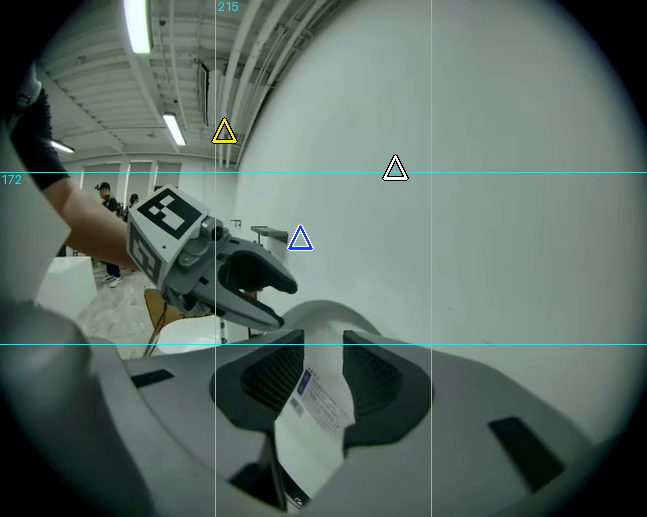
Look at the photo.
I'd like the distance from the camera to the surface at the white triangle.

About 23.0 centimeters.

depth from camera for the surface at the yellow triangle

About 195.1 centimeters.

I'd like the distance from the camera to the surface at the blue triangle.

About 50.6 centimeters.

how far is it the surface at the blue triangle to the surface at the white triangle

About 35.3 centimeters.

